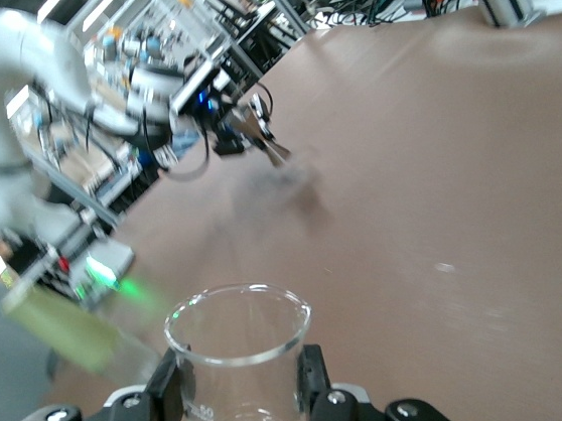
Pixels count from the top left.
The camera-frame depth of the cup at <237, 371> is 5 in.
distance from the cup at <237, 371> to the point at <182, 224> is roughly 38 in
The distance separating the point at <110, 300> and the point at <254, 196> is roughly 21 in.
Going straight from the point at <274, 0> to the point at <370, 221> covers 53 in.
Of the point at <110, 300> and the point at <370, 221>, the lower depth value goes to the point at <370, 221>.
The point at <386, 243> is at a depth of 18 in.
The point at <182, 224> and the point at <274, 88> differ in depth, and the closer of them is the point at <182, 224>.
